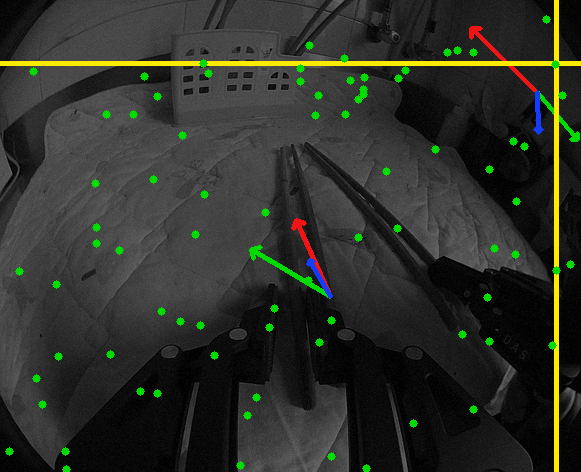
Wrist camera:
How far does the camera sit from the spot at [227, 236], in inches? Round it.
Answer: It's roughly 6 in from the lens.
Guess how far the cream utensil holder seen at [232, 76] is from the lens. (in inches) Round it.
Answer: I'd estimate 10 in.
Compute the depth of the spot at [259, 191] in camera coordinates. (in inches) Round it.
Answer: Its depth is about 7 in.
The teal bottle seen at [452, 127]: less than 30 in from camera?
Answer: Yes.
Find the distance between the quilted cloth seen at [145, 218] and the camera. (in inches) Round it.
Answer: 6 in from the camera.
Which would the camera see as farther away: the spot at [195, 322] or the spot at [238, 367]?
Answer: I'd go with the spot at [195, 322].
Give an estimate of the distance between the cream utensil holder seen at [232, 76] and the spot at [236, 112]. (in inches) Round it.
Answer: Approximately 2 in.
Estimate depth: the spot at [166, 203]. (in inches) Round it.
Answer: Around 6 in.
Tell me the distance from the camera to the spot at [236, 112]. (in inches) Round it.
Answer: The depth is 11 in.
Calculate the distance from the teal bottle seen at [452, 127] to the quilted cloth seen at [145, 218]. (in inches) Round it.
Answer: My estimate is 23 in.
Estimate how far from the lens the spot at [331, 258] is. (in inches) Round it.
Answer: Roughly 6 in.
